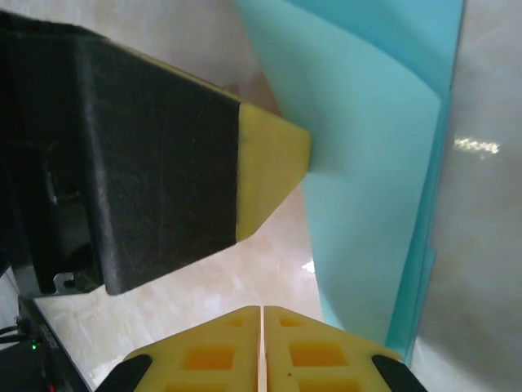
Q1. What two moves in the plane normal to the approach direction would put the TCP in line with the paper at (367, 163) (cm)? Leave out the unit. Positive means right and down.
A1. [3.1, -4.0]

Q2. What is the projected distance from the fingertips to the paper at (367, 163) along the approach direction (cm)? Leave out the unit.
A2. 2.2

